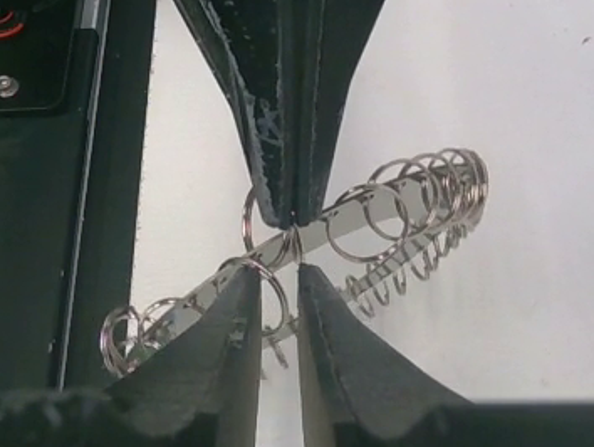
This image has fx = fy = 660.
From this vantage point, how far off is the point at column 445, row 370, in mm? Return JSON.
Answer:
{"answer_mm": 327}
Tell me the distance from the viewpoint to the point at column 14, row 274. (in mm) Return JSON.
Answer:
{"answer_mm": 350}
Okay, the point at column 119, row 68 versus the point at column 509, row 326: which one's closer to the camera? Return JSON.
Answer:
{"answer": "point at column 509, row 326"}
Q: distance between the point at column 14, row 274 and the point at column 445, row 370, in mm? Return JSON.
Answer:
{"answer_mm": 232}
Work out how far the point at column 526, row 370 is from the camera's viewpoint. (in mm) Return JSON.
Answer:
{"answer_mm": 326}
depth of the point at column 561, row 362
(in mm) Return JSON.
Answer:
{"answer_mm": 327}
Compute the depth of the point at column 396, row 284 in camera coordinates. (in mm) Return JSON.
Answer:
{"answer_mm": 342}
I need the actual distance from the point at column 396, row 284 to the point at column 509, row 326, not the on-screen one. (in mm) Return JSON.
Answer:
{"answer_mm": 60}
